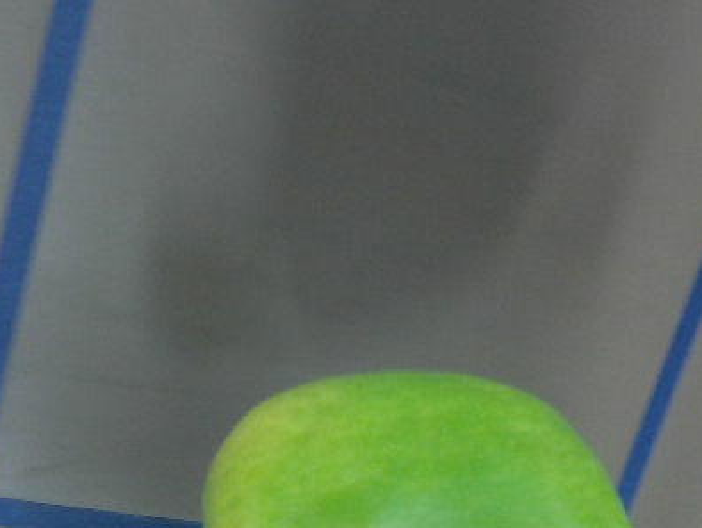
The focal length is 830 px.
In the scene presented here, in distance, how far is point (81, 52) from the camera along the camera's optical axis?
0.799ft

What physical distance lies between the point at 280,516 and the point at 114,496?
0.16m

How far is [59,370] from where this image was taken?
0.26m

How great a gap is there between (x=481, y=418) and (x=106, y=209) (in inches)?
6.09

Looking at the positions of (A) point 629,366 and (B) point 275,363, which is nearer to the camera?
(B) point 275,363

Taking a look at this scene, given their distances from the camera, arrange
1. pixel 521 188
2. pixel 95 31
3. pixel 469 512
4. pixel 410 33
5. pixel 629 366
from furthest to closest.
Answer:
pixel 629 366 > pixel 521 188 > pixel 410 33 > pixel 95 31 > pixel 469 512

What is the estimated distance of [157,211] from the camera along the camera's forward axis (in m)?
0.26

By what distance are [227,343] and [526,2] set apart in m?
0.15

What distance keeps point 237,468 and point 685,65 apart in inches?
8.84

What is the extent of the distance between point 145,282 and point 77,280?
0.80 inches

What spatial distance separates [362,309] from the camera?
281mm

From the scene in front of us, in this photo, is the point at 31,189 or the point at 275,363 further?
the point at 275,363

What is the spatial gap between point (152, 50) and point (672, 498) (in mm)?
261

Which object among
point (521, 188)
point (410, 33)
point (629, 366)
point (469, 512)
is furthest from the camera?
point (629, 366)

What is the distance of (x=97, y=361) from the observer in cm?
26.2

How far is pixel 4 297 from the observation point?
0.25 metres

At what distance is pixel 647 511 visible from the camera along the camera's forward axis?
329mm

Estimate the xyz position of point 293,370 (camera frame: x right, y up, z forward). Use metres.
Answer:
(-0.020, -0.036, 0.279)

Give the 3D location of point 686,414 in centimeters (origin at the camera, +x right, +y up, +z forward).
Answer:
(13.3, -6.0, 32.4)

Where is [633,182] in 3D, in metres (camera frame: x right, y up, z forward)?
(0.101, 0.029, 0.297)

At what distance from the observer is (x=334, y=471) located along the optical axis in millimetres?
140

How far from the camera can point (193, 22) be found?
250 millimetres

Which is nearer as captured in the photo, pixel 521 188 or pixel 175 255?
pixel 175 255
